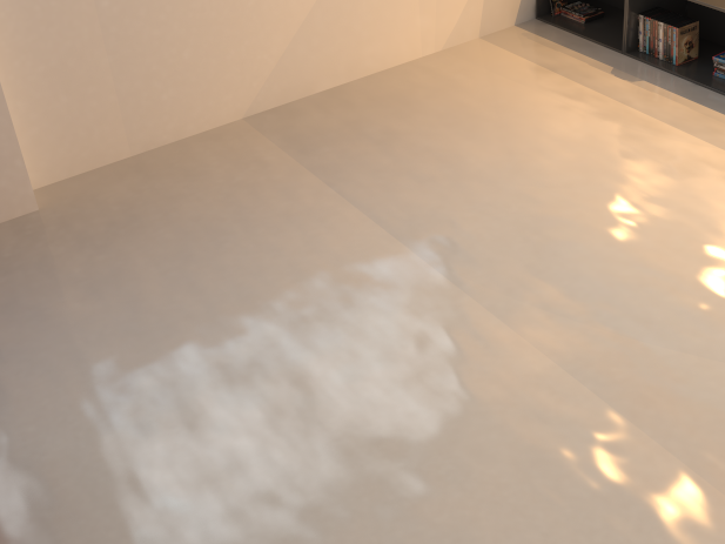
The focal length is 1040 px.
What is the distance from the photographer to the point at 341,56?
5.29 meters

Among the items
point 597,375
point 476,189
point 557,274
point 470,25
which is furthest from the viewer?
point 470,25

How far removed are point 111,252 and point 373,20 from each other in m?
1.93

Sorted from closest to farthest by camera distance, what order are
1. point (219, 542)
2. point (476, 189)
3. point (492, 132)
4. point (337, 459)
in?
point (219, 542) → point (337, 459) → point (476, 189) → point (492, 132)

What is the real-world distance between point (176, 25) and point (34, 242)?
1.21 metres

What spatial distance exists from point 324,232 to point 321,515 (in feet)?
4.95

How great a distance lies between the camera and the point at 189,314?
381 centimetres

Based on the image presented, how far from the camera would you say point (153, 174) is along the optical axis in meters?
4.75

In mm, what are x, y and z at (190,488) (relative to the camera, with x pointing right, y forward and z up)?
(-511, 3085, -644)

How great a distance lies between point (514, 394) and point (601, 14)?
3086mm

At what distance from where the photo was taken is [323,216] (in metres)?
4.30

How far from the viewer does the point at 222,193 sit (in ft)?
14.9

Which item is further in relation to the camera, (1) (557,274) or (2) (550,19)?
(2) (550,19)

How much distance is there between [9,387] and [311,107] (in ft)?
7.38

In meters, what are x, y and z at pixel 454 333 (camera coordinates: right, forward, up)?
(0.31, 3.59, -0.21)

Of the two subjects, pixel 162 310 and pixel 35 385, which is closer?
pixel 35 385

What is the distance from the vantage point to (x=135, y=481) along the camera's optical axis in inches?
123

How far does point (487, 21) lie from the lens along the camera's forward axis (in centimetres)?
568

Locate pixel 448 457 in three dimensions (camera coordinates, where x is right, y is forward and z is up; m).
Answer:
(0.25, 3.11, -0.55)

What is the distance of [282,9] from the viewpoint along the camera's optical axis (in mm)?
4989

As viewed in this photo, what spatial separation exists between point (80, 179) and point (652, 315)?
2.64 metres

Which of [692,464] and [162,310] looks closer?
[692,464]

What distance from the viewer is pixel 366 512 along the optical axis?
2.95 m
